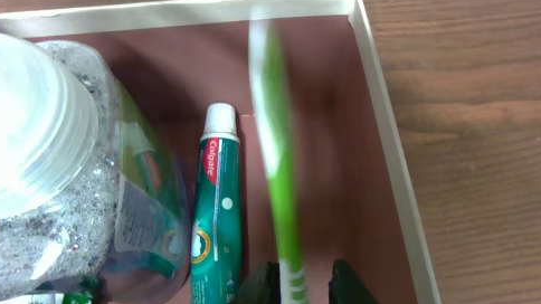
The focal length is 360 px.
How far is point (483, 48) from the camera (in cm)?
24.2
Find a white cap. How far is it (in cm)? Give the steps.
Position in the image: (16, 108)
Edge pixels: (16, 38), (16, 215)
Span in pixels = 215 - 38 = 177 px
Real span ≈ 4.0 cm
Distance from the camera = focal length × real span / span in pixels = 360 × 4.0 / 177 = 8.1 cm
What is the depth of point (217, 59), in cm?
16.2
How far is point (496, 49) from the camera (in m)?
0.242
